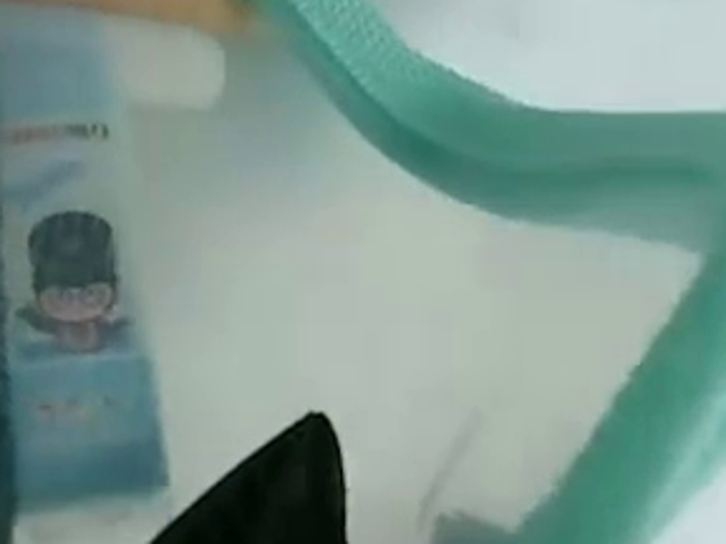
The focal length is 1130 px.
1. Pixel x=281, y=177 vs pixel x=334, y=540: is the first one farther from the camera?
Yep
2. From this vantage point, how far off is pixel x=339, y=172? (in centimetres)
Relative to the camera, pixel x=339, y=172 sits at a depth of 17.5 cm.
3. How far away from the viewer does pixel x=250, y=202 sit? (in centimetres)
In this image, the depth of pixel x=250, y=202 is roughly 17.3 cm.
